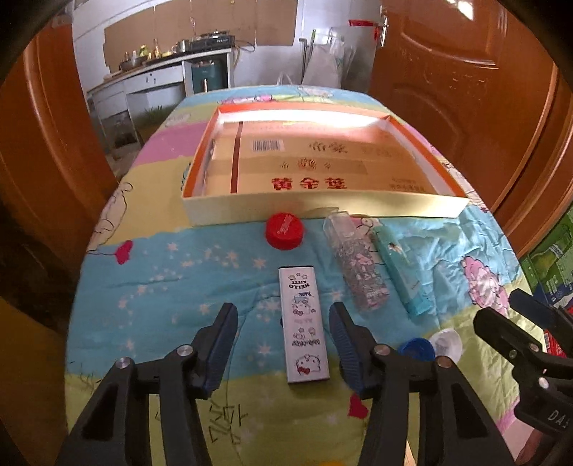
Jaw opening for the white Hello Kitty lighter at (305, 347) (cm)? Approximately 2.4 cm.
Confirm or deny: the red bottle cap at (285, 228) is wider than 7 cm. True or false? False.
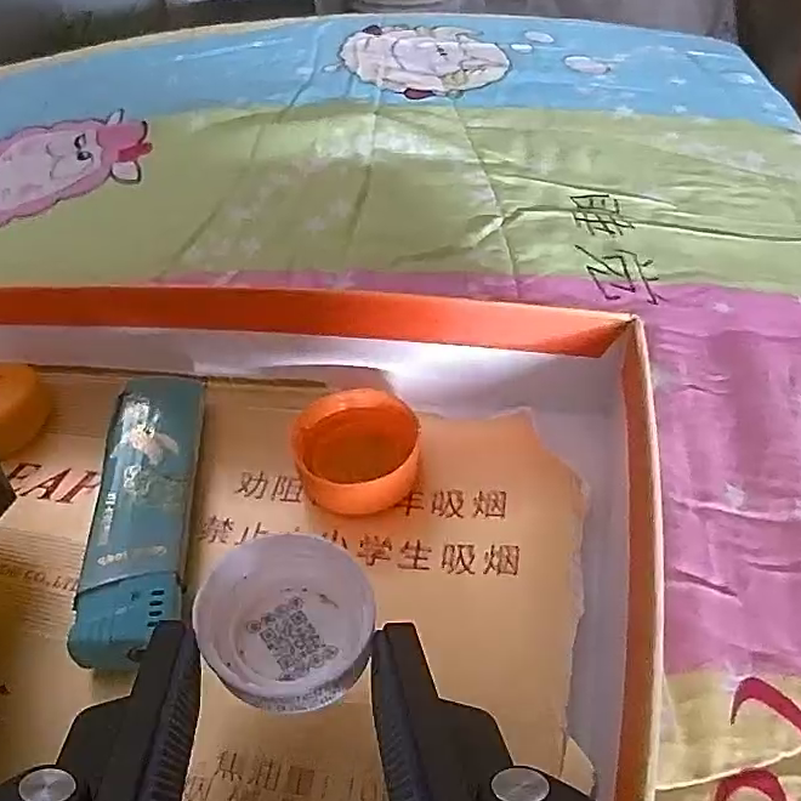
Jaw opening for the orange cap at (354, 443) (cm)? Approximately 2.9 cm.
